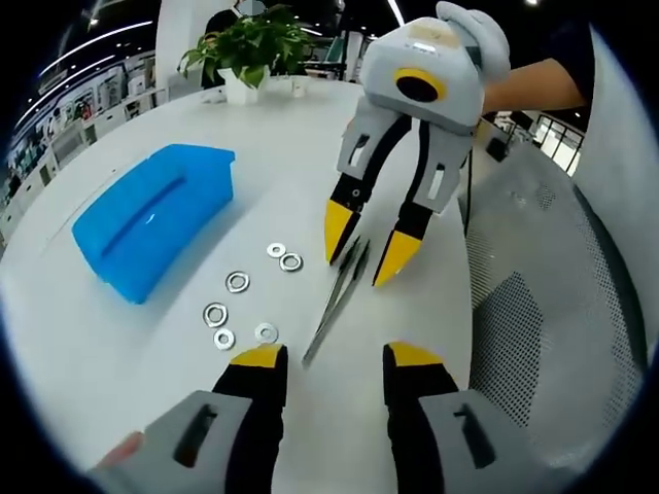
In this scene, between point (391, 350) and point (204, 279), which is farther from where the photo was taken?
point (204, 279)

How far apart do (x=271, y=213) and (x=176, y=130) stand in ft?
1.40

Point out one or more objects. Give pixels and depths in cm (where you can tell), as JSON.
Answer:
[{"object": "tweezers", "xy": [335, 298], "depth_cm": 16.0}, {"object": "washers", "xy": [239, 281], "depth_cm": 15.6}, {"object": "potted plant", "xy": [248, 46]}]

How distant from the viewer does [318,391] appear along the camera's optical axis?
114 millimetres

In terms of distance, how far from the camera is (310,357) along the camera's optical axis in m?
0.13

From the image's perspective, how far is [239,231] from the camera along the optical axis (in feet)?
0.62

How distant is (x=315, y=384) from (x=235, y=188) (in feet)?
0.72

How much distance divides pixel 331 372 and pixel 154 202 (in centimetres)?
26.5

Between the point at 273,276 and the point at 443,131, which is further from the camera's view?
the point at 273,276

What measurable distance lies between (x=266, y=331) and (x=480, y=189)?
1.149 feet

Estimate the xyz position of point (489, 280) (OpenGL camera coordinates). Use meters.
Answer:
(0.188, -0.039, -0.209)

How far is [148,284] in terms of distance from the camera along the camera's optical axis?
0.417ft

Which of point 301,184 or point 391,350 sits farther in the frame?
point 301,184

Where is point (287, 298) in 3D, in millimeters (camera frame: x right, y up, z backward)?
(-33, -38, -154)

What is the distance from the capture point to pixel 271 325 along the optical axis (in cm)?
13.7

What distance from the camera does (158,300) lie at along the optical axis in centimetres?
12.8

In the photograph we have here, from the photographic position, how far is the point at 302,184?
0.827 ft

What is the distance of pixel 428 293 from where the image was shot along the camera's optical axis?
17.5cm
